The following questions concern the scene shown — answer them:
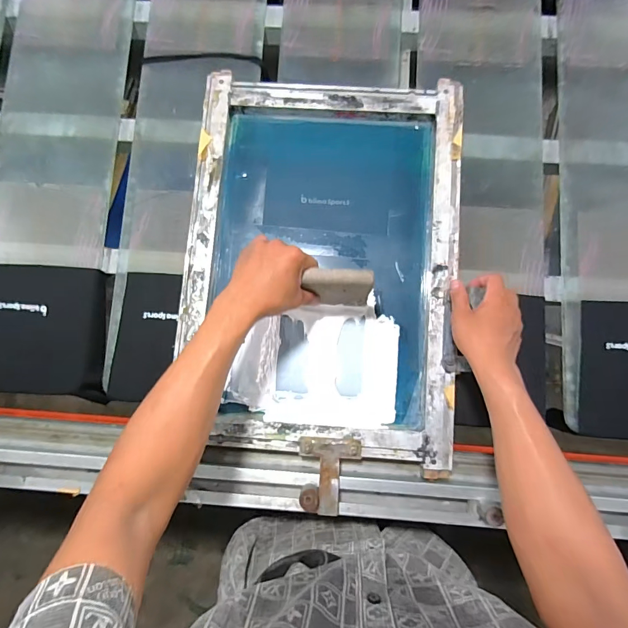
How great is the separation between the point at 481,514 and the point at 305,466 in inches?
9.20

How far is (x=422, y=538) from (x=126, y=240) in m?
0.64

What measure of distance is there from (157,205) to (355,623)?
1.881ft

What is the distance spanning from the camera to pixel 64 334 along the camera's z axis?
1.838ft

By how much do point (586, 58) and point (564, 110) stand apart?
0.272 feet

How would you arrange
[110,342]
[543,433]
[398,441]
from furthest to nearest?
[110,342], [398,441], [543,433]

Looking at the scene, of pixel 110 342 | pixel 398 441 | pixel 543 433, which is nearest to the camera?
pixel 543 433

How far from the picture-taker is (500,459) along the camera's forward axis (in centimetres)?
37.9

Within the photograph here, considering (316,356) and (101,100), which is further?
(101,100)

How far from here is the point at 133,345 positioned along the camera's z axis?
55.4 cm

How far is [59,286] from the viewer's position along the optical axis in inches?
22.40

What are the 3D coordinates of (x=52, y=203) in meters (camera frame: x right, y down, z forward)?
(-0.411, -0.175, 0.581)

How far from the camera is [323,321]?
544 mm

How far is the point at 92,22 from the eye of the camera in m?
0.60

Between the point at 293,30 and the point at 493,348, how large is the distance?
57.6cm

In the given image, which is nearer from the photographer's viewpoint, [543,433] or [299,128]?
[543,433]

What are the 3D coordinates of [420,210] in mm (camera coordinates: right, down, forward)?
(161, -157, 558)

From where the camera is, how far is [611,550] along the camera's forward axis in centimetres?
30.3

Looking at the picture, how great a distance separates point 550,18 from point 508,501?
2.343ft

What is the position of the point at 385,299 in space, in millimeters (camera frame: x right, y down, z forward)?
(106, -22, 546)

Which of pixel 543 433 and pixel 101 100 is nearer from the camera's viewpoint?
pixel 543 433

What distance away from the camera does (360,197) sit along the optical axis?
0.56 meters

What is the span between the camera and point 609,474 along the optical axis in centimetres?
51.0
